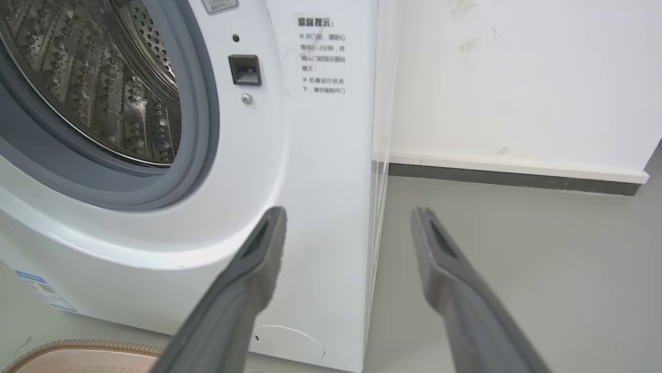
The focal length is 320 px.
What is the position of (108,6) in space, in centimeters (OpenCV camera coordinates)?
(-44.1, -35.8, 63.9)

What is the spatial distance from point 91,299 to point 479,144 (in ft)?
2.966

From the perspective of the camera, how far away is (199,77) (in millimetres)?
254

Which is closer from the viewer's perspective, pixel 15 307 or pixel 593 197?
pixel 15 307

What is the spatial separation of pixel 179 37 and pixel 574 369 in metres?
0.691

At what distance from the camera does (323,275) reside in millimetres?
346

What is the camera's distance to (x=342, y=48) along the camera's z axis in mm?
201

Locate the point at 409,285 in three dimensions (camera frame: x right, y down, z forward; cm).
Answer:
(16.0, 20.2, 63.6)

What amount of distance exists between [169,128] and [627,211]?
1111 mm

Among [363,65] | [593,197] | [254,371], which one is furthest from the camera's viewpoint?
[593,197]

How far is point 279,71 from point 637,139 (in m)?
0.915

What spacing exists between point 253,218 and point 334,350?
248mm

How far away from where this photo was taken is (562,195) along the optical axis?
82.2 centimetres

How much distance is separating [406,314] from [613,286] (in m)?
0.426

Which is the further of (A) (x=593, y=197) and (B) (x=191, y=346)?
(A) (x=593, y=197)

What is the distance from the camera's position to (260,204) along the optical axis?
0.317 metres

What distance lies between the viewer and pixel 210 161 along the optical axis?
1.008 feet

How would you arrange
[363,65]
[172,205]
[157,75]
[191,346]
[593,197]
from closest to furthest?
[191,346]
[363,65]
[172,205]
[157,75]
[593,197]

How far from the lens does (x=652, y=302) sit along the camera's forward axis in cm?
55.3

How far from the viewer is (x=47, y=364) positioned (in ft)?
1.358

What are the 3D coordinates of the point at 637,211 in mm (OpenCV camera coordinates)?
(777, 63, 748)

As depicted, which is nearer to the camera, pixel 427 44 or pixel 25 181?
pixel 25 181

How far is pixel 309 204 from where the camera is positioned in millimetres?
285
